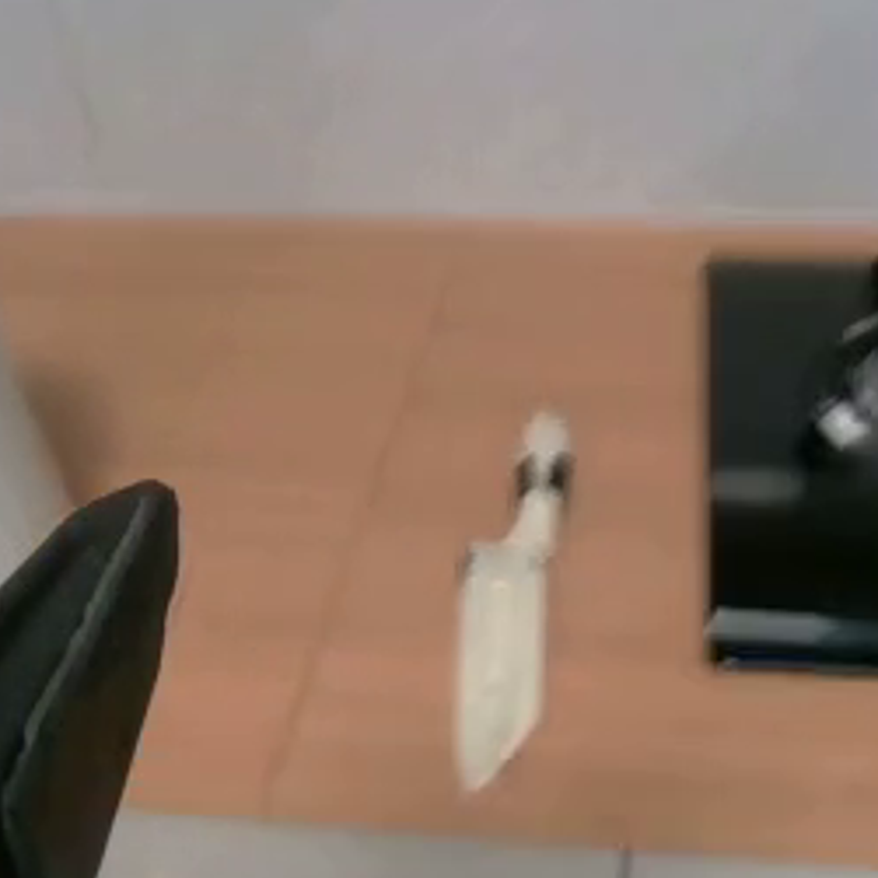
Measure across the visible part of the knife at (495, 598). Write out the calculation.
True size ≈ 4.4 cm
Edge pixels: (461, 594), (547, 605)
Size in pixels = √((547 − 461)² + (605 − 594)²) = 87 px
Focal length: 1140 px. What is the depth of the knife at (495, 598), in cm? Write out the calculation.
Distance from the camera = focal length × true size / size in pixels = 1140 × 4.4 / 87 = 57.7 cm
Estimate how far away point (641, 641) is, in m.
0.556
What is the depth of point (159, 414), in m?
0.724
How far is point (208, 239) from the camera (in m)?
0.911
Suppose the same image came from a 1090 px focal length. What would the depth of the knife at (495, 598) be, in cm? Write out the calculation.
Distance from the camera = focal length × true size / size in pixels = 1090 × 4.4 / 87 = 55.1 cm
